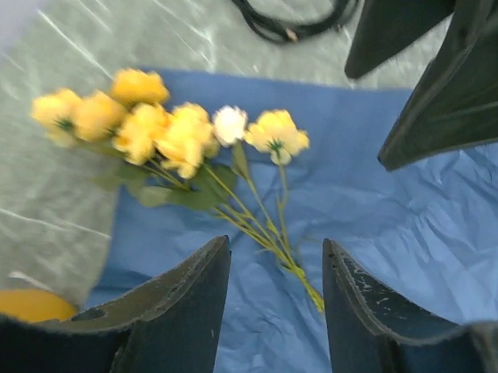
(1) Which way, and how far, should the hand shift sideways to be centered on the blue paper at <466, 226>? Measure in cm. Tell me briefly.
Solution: Roughly 20.5 centimetres right.
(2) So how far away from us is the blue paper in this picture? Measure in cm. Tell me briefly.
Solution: Somewhere near 43.9 centimetres.
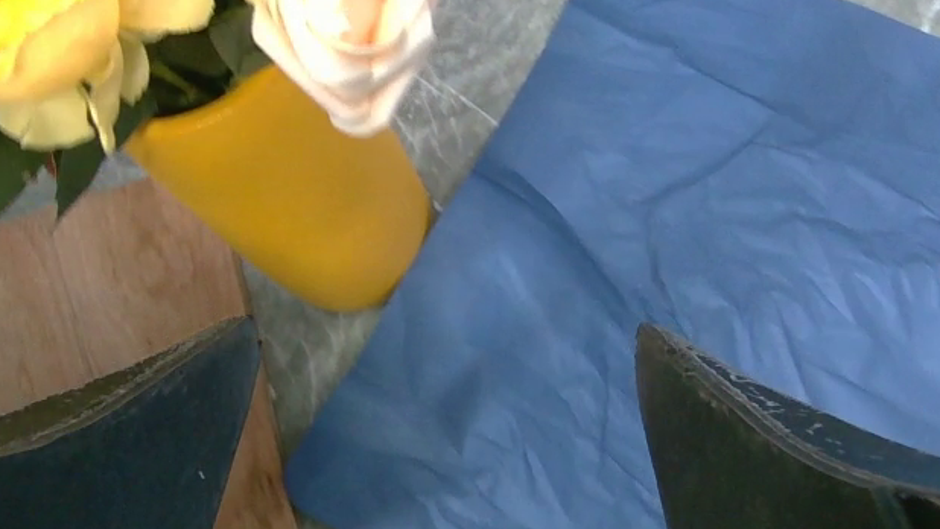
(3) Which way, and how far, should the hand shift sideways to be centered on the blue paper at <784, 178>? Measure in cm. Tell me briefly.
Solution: Roughly 23.0 centimetres right.
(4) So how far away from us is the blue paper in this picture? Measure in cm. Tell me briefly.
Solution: Somewhere near 47.3 centimetres.
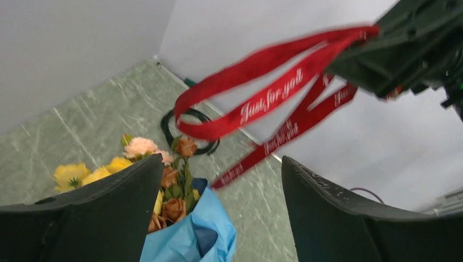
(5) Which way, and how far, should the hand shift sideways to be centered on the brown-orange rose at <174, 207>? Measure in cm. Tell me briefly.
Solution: Roughly 10.0 centimetres left.
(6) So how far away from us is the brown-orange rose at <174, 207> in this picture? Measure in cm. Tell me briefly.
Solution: Somewhere near 43.7 centimetres.
